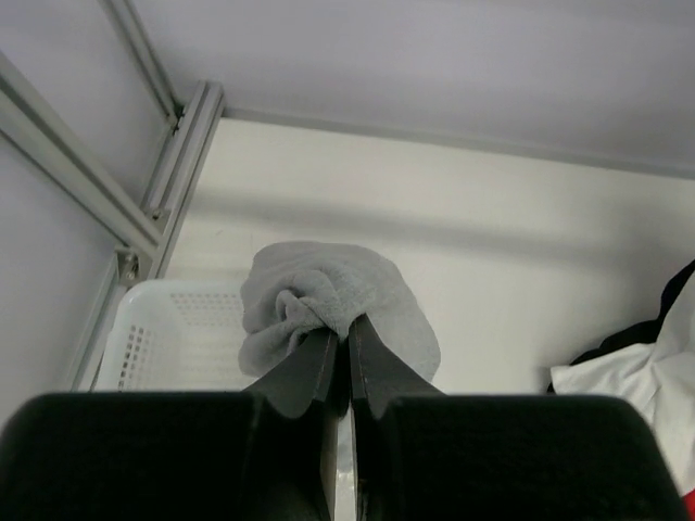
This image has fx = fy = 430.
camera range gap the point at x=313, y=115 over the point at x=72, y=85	21.2 cm
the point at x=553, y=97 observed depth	62.7 cm
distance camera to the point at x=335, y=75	64.9 cm
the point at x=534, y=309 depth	59.9 cm
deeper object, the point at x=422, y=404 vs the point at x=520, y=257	the point at x=520, y=257
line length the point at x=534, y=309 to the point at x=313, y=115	47.6 cm
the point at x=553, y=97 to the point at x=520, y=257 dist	24.3 cm
